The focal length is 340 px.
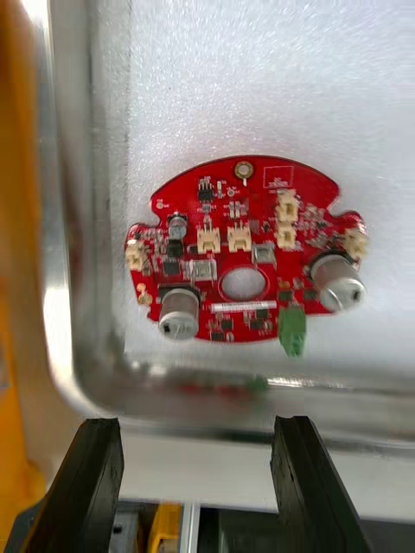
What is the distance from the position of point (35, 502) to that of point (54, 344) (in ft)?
0.51

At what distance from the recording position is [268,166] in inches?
4.34

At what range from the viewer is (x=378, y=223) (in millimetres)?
133

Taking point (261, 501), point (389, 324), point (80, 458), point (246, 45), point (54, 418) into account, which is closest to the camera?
point (80, 458)

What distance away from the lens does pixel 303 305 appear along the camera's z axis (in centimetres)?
14.4

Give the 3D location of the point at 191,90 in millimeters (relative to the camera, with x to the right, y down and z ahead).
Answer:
(-3, -60, 113)

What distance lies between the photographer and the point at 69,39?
0.313 ft

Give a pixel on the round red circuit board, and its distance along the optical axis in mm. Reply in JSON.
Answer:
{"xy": [243, 259], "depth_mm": 131}

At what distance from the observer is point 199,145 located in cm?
12.1

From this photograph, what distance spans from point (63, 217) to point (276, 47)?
88mm

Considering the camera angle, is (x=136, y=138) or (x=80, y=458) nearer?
(x=80, y=458)

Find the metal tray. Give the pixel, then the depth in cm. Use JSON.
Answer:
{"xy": [65, 346], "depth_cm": 13.6}

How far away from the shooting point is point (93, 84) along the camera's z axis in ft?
0.36

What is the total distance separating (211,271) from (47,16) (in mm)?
94

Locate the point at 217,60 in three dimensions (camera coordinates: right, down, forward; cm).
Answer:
(0.6, -6.7, 10.9)

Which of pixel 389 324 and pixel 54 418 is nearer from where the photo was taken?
pixel 389 324

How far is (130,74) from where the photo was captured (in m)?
0.11

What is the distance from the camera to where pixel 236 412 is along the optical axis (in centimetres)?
15.8

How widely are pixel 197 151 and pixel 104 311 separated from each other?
7.9 centimetres
